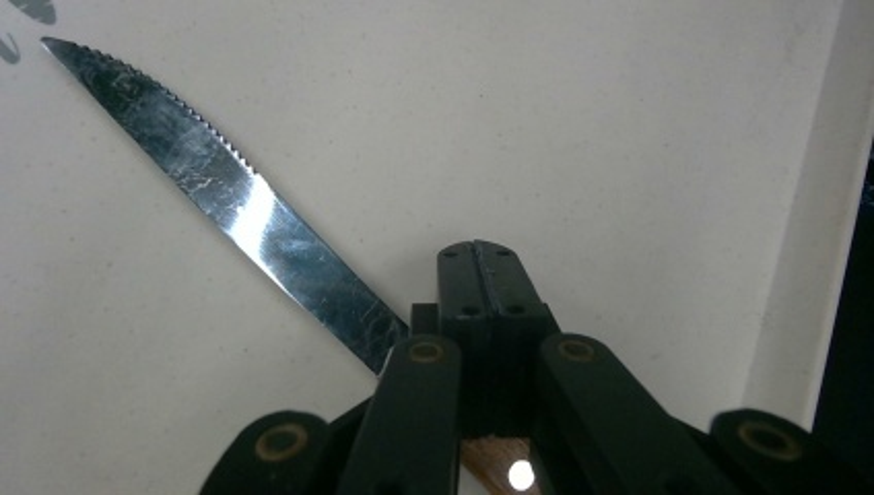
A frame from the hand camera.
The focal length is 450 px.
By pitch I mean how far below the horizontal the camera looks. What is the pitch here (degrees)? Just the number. 75
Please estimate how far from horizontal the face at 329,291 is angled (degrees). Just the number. 1
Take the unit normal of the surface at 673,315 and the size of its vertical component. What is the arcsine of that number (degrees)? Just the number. 90
